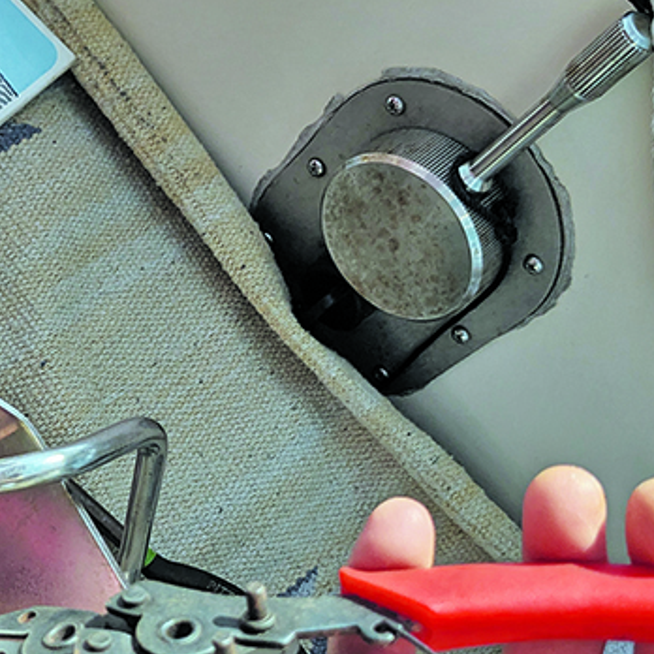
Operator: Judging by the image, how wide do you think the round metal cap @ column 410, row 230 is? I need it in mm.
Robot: 48 millimeters
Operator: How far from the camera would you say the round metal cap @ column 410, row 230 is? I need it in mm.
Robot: 539 millimeters
